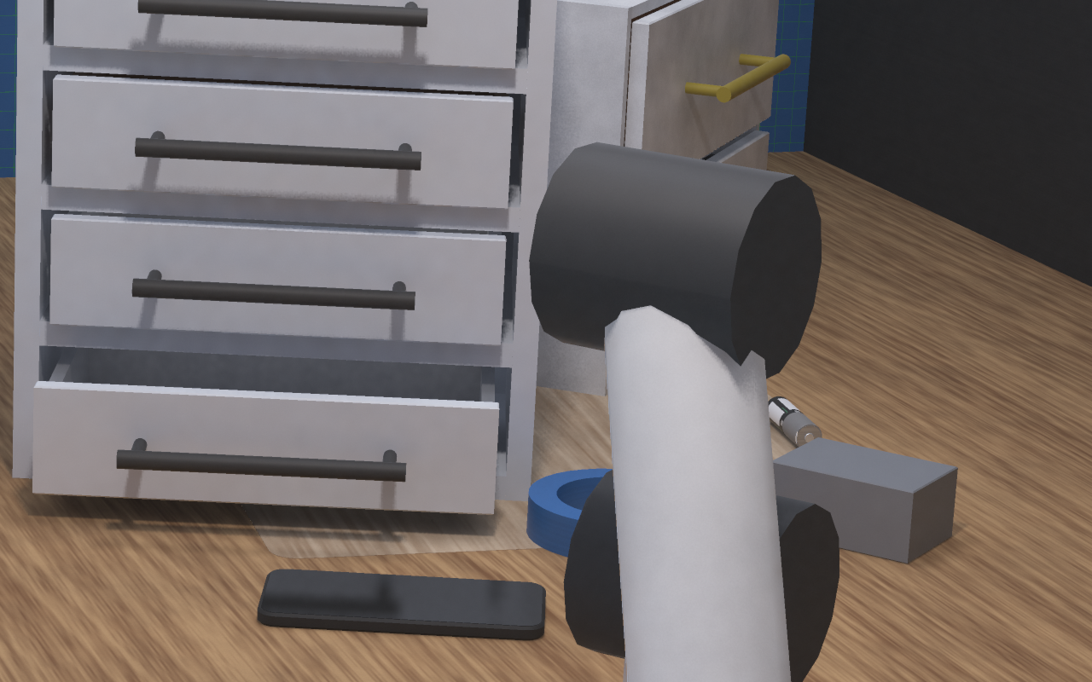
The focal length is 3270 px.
In camera coordinates, the battery at (792, 421) has a depth of 7.0 feet.
In this image, the depth of pixel (8, 164) is roughly 9.1 feet.
The camera depth at pixel (634, 274) is 4.6 feet.
